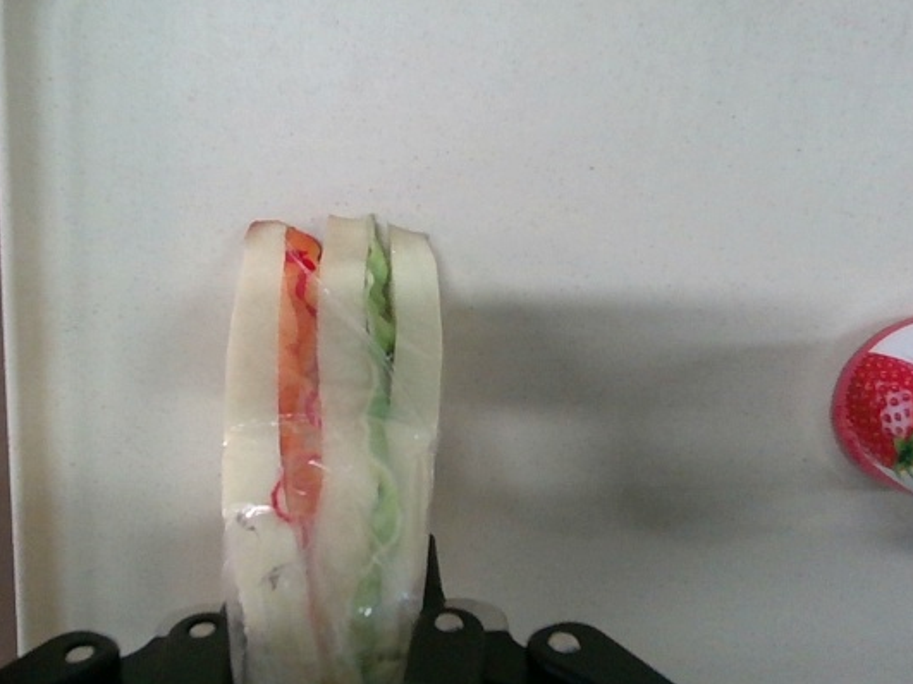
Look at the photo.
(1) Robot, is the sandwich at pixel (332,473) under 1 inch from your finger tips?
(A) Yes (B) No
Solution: (B)
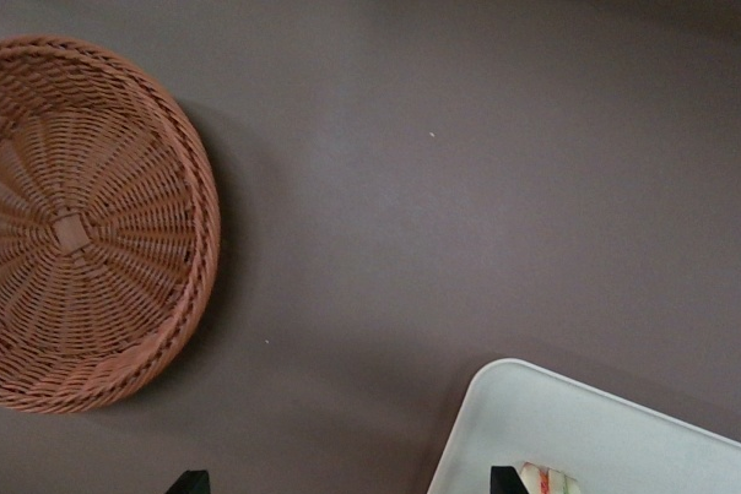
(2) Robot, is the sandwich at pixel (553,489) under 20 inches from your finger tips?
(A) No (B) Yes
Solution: (B)
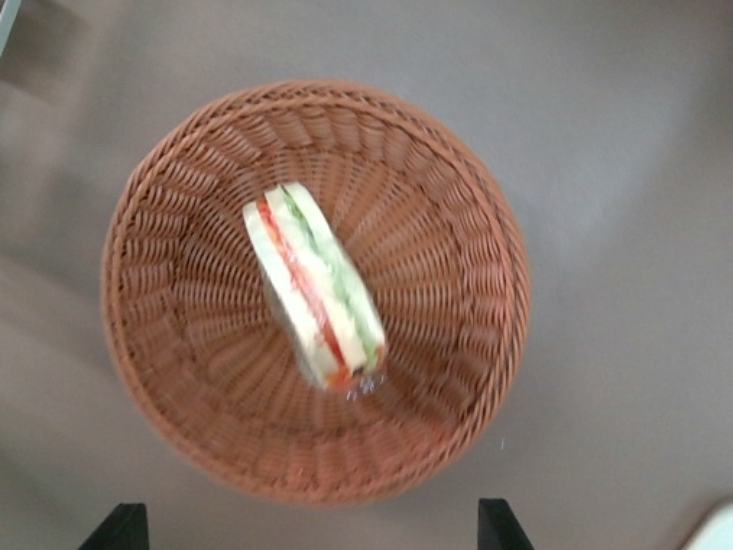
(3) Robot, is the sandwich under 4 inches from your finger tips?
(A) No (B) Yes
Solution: (A)
